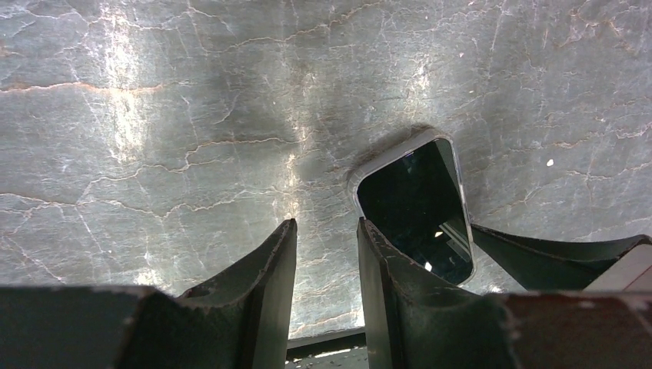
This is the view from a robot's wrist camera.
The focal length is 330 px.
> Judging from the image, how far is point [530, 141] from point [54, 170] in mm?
approx. 300 millimetres
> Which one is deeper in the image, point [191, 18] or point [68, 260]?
point [68, 260]
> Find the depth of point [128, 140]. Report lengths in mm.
approx. 160 millimetres
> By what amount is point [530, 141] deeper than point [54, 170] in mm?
approx. 97 millimetres
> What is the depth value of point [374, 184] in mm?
approx. 208 millimetres
